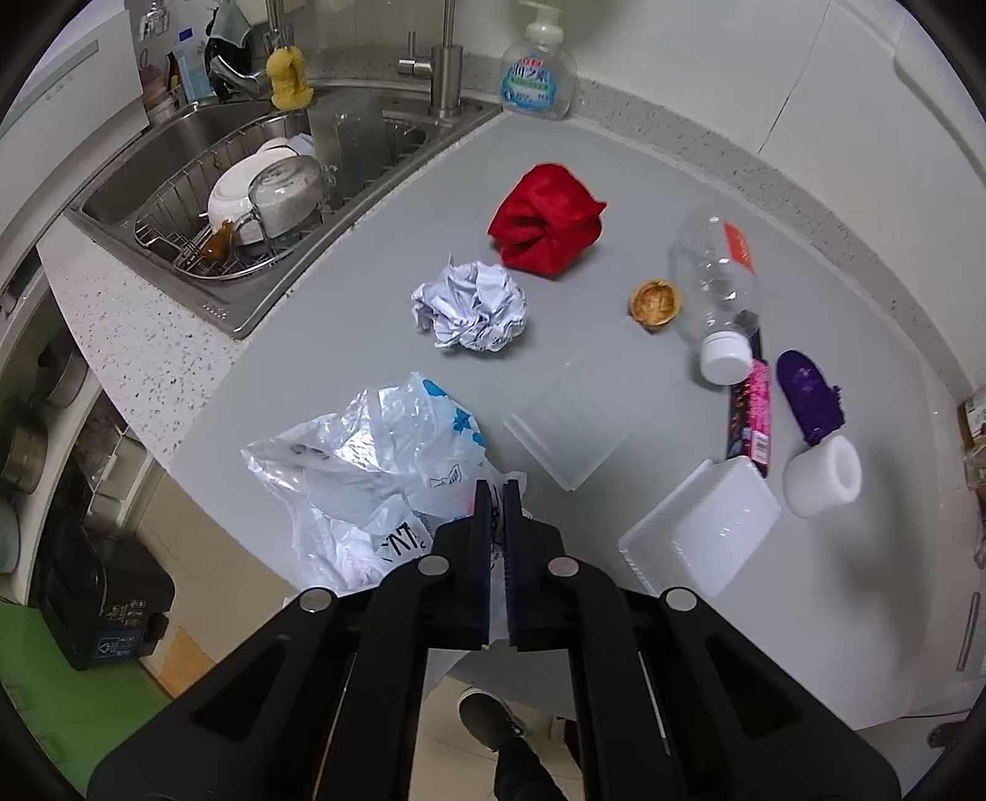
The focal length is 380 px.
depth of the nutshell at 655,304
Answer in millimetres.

227 millimetres from the camera.

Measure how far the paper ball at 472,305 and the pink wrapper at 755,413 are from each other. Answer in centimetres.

Just about 17.4 centimetres.

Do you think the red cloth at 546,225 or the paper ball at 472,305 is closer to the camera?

Pretty sure it's the paper ball.

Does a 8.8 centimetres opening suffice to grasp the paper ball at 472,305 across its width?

yes

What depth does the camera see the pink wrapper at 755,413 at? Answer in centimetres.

The camera is 18.6 centimetres from the pink wrapper at 755,413.

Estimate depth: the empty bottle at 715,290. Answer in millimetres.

The empty bottle at 715,290 sits about 192 millimetres away.

